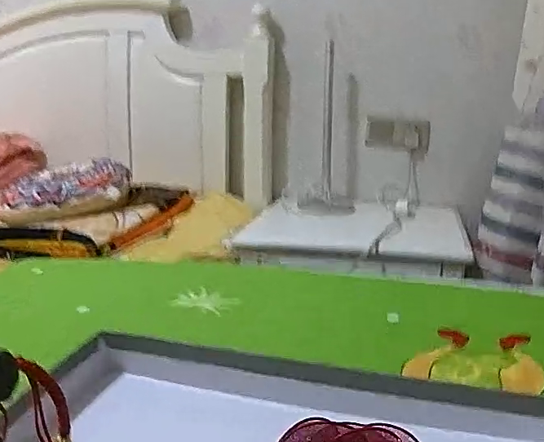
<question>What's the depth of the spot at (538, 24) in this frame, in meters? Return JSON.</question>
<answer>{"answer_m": 0.96}</answer>
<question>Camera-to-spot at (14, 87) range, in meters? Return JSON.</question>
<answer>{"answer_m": 1.59}</answer>
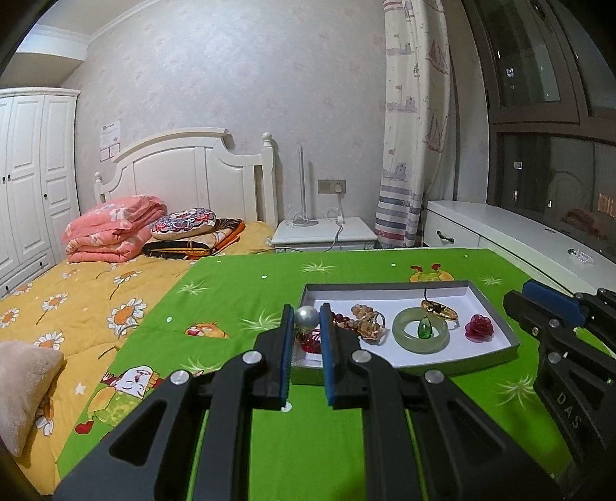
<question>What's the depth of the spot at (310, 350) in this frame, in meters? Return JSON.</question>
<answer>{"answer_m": 0.27}</answer>
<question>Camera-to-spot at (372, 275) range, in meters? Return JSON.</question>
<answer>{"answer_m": 0.45}</answer>
